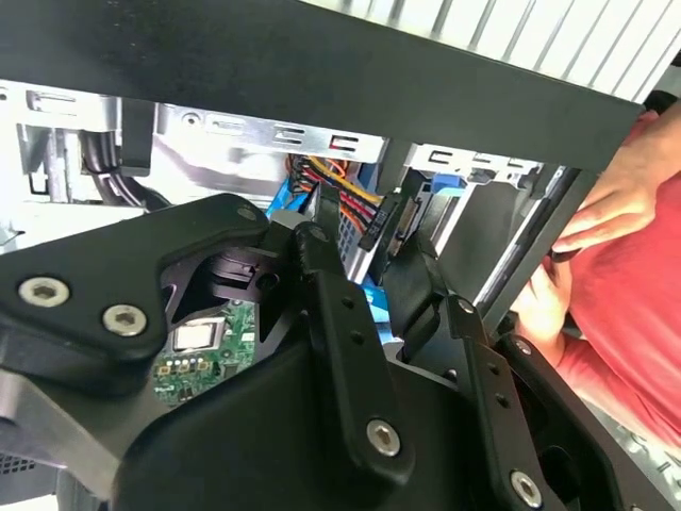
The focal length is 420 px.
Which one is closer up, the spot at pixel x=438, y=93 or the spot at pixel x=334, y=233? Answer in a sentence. The spot at pixel x=334, y=233 is in front.
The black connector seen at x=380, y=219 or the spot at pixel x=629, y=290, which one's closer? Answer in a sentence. The black connector seen at x=380, y=219 is in front.
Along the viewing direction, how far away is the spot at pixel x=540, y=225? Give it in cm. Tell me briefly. Close to 23.5 centimeters.
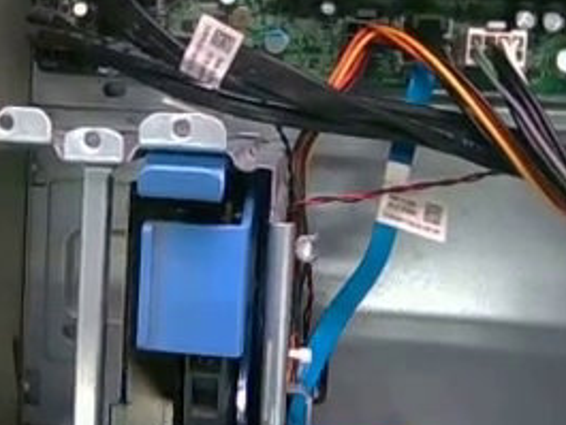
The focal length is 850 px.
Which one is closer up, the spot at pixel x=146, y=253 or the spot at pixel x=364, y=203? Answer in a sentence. The spot at pixel x=146, y=253 is in front.
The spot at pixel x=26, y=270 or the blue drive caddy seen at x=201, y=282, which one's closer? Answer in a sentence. The blue drive caddy seen at x=201, y=282 is in front.
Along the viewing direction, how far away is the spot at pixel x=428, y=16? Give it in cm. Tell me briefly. Close to 29.5 centimeters.
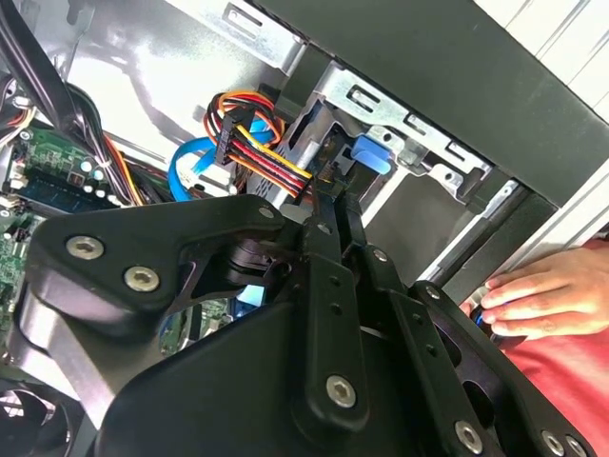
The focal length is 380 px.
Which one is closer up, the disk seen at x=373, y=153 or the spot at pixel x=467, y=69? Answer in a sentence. The spot at pixel x=467, y=69 is in front.
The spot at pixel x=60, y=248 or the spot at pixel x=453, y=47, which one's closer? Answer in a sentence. The spot at pixel x=60, y=248 is in front.
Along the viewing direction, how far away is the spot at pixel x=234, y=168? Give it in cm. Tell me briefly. Close to 26.9 centimeters.
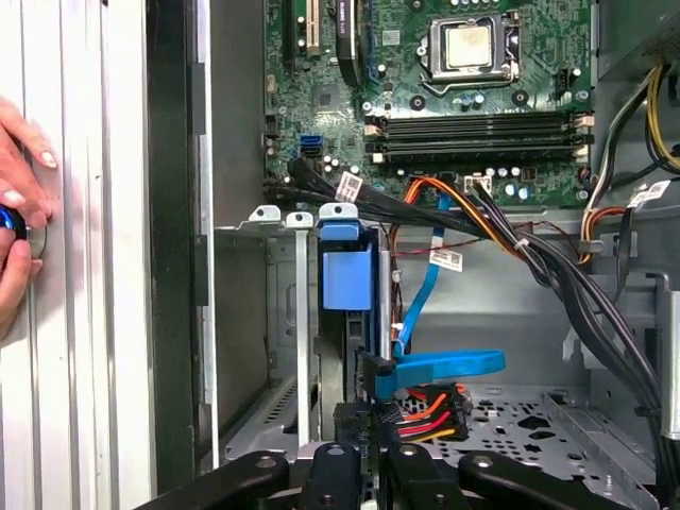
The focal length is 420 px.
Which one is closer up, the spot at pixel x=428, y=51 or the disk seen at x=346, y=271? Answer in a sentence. The disk seen at x=346, y=271 is in front.
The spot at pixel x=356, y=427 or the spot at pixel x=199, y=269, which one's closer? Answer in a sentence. The spot at pixel x=356, y=427 is in front.
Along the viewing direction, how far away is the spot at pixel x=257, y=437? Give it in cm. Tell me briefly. Close to 22.8 centimeters.
